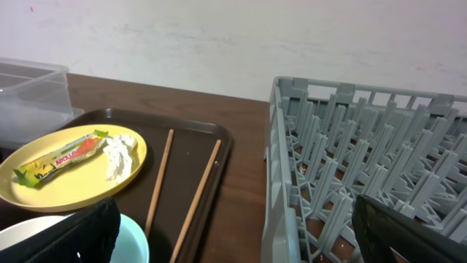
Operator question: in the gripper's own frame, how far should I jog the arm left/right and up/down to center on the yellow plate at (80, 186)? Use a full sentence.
Aligning the claw with the yellow plate at (80, 186) in the tool frame takes 20.1 centimeters to the left and 12.6 centimeters down.
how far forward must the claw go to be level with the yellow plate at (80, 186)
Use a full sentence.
The approach-axis offset between the TCP and the yellow plate at (80, 186) is 17.9 centimeters.
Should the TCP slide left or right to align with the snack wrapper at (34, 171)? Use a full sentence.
Relative to my fingers, the snack wrapper at (34, 171) is on my left.
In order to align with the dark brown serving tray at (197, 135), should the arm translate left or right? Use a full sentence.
The lateral correction needed for the dark brown serving tray at (197, 135) is to the left.
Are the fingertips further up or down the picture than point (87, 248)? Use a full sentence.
In the picture, the fingertips appear further up.
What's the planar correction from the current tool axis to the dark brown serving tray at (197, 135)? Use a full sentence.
The alignment correction needed for the dark brown serving tray at (197, 135) in the tool frame is 6.6 centimeters to the left and 12.2 centimeters down.
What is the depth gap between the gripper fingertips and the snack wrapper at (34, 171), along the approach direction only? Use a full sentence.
Measured along the approach axis, the fingertips are short of the snack wrapper at (34, 171) by 19.0 centimeters.
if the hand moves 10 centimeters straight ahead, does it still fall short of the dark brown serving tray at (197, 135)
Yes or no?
Yes
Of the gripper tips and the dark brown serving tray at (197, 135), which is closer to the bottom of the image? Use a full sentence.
The gripper tips are closer to the bottom edge than the dark brown serving tray at (197, 135).
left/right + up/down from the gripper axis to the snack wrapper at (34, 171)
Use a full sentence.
Aligning the claw with the snack wrapper at (34, 171) in the gripper's frame takes 26.6 centimeters to the left and 11.0 centimeters down.
